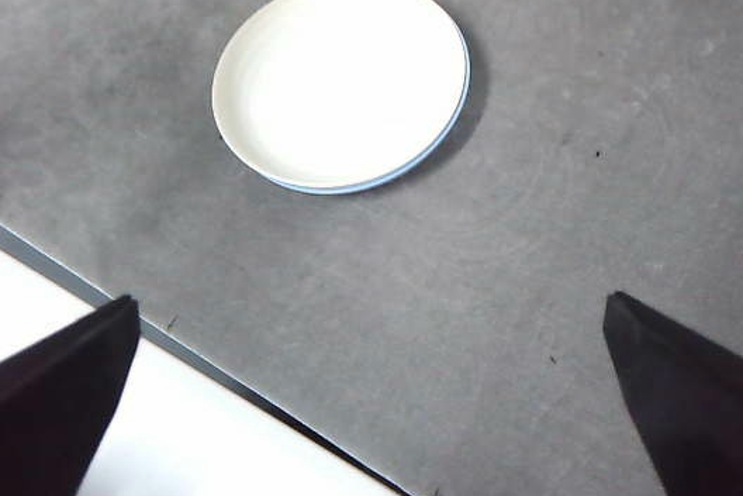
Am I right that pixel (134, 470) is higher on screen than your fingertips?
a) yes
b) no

b

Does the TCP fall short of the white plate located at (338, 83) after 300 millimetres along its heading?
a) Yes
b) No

a

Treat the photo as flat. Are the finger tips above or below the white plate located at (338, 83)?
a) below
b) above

a

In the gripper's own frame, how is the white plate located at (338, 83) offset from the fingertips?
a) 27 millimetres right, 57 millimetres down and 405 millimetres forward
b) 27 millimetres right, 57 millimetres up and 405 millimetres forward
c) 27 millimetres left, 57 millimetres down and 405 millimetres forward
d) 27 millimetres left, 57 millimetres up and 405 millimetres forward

c

